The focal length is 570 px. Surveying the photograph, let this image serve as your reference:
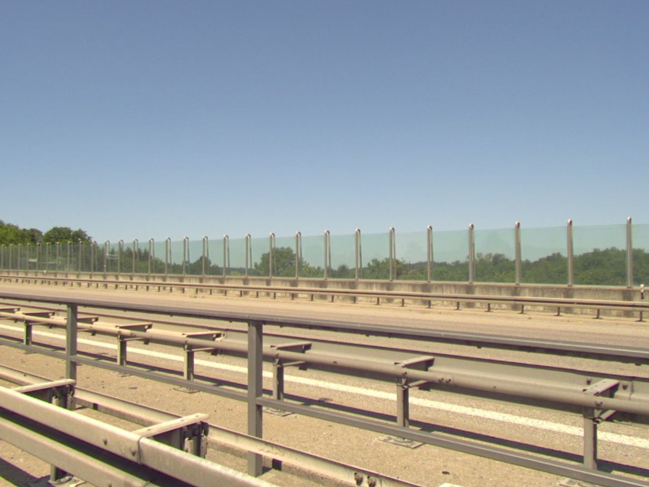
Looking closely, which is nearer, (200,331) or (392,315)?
(200,331)

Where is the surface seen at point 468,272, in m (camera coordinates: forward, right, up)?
(24.70, 6.15, -1.20)

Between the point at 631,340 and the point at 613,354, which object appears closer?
the point at 613,354

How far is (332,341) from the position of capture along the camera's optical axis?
12.4 m

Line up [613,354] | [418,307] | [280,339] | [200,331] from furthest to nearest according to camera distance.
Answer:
[418,307]
[200,331]
[280,339]
[613,354]

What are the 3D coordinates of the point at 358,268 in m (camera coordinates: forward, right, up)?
(28.25, 1.68, -1.20)

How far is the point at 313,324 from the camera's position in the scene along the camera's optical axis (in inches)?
660

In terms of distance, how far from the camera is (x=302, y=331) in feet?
47.7

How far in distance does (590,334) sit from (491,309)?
7868 millimetres

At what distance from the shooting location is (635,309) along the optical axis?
19.6 meters

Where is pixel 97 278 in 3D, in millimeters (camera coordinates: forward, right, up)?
(43765, -17846, -2650)

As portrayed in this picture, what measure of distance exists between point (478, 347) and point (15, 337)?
9257 millimetres

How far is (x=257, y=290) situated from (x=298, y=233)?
3.73 metres

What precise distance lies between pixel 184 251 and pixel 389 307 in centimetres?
1657

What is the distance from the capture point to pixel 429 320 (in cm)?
2006

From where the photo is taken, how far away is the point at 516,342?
43.0 feet

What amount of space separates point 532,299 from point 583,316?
73.7 inches

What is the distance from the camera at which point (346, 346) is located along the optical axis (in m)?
11.6

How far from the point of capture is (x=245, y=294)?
33.1 metres

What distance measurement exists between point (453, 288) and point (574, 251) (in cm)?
509

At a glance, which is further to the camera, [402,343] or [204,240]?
[204,240]

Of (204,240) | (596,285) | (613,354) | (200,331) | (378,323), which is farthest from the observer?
(204,240)

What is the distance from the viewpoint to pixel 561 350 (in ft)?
38.7
